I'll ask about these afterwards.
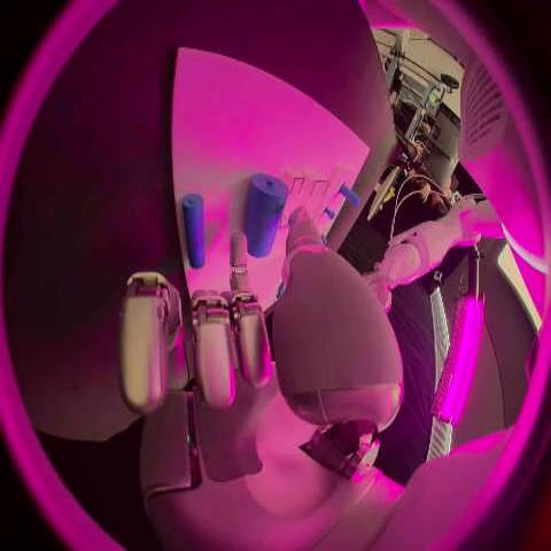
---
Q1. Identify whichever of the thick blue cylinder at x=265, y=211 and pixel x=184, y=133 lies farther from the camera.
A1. thick blue cylinder at x=265, y=211

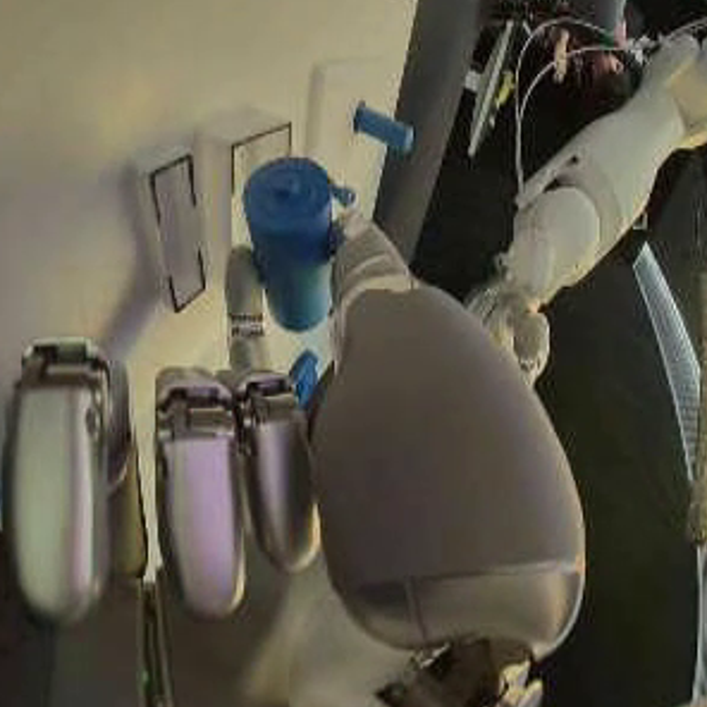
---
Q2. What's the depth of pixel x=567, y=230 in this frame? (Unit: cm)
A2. 29.8

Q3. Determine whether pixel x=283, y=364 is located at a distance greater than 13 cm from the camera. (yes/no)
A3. Yes

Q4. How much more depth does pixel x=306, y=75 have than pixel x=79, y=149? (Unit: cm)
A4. 8.3

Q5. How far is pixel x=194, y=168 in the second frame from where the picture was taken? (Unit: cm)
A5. 10.4

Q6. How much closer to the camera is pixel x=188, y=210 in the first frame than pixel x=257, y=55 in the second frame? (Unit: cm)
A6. 3.0

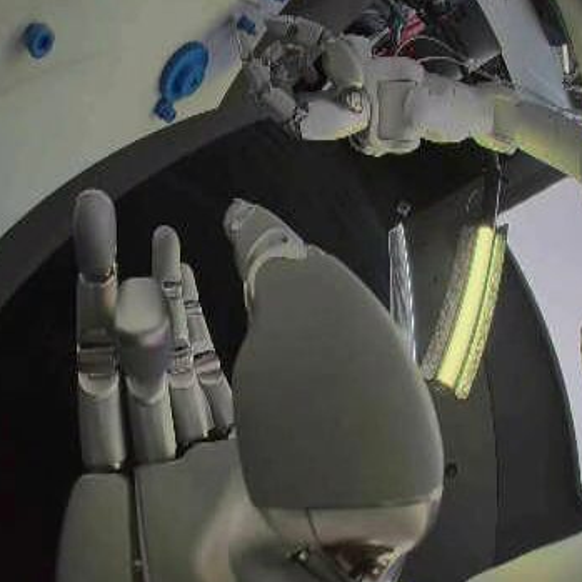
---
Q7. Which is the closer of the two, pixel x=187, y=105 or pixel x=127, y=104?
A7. pixel x=127, y=104

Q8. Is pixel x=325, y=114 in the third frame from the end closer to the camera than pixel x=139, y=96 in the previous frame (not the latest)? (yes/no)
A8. No

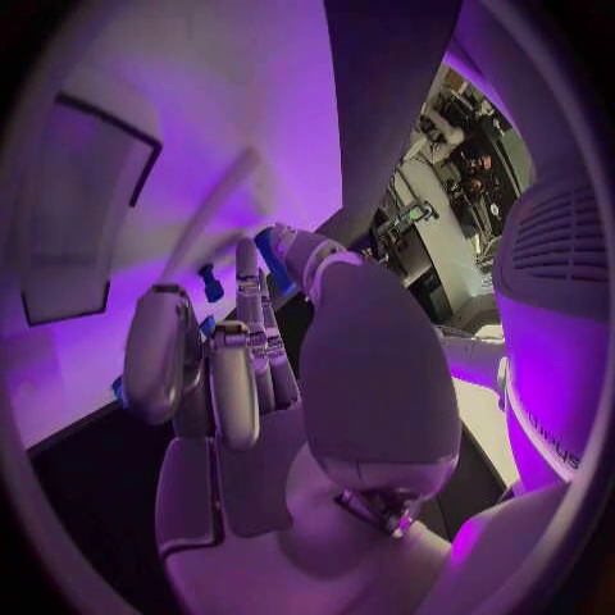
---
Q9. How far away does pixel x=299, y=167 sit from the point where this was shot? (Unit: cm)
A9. 10.2

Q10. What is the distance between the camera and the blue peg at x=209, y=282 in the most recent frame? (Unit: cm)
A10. 11.0

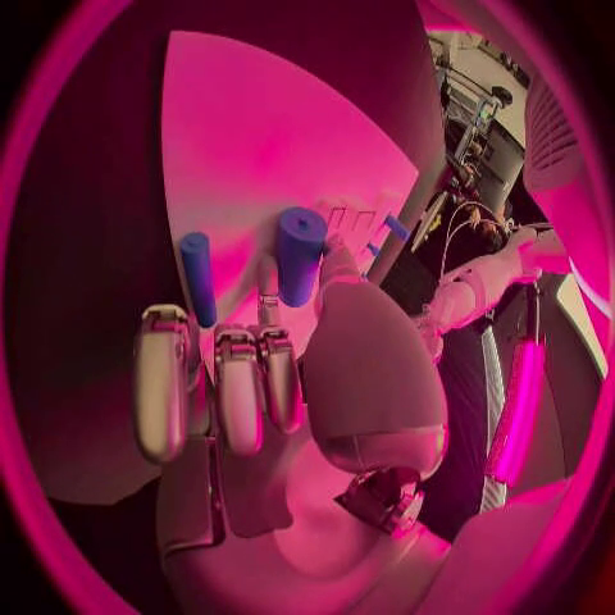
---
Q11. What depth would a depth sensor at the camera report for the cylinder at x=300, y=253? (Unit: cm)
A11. 10.7

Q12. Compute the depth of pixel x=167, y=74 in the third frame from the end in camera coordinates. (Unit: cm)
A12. 16.0

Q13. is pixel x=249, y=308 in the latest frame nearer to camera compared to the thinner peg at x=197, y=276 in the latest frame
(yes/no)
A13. No

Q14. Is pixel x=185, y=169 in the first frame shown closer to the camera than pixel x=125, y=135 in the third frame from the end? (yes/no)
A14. Yes

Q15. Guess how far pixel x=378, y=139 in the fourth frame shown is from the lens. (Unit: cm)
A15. 12.8

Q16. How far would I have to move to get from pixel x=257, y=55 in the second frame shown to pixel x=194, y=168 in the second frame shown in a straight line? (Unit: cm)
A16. 5.6

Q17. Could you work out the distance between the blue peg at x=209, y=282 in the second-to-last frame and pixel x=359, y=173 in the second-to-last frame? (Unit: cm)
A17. 17.5

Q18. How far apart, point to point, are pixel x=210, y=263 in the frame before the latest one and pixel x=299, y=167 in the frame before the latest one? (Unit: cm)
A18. 8.2

